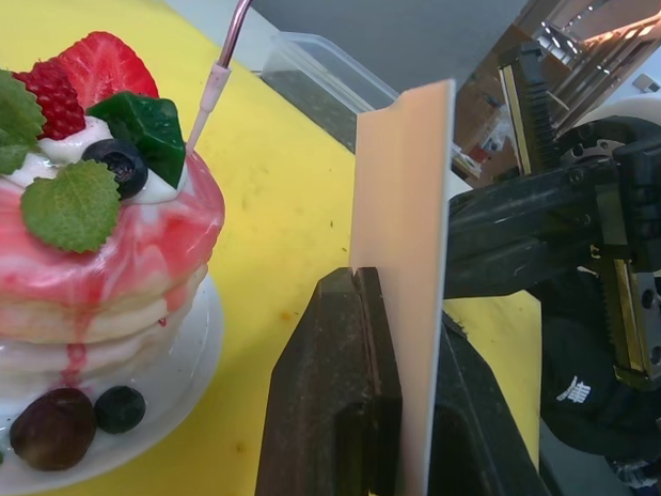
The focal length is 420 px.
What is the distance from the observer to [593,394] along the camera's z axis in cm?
79.2

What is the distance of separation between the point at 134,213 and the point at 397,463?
0.252 ft

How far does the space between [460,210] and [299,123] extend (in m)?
0.27

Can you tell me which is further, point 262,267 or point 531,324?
point 531,324

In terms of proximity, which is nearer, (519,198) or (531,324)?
(519,198)

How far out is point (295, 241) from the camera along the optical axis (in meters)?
0.23

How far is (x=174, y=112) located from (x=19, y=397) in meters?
0.08

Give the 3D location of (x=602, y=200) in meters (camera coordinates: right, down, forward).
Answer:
(0.082, -0.014, 0.127)

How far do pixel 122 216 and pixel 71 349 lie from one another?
3.6 cm

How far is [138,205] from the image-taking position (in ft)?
0.32

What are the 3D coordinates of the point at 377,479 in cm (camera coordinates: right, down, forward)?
(0.7, 3.4, 6.1)

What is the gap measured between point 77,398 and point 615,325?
15.9cm

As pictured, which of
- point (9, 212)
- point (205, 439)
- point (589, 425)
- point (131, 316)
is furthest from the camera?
point (589, 425)

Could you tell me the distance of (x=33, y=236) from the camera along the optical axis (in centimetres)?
8.2

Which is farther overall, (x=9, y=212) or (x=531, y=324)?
(x=531, y=324)

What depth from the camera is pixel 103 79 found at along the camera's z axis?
0.355 feet

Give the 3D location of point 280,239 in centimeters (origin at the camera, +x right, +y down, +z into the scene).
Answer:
(-2.7, -0.4, 22.6)

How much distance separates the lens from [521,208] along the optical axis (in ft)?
0.39

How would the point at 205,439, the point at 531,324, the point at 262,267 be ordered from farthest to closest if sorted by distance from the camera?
the point at 531,324, the point at 262,267, the point at 205,439

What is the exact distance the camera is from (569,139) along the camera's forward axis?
15.0 cm

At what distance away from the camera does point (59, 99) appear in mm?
87

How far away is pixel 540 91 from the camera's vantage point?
146mm

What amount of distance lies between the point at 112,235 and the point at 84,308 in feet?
0.05
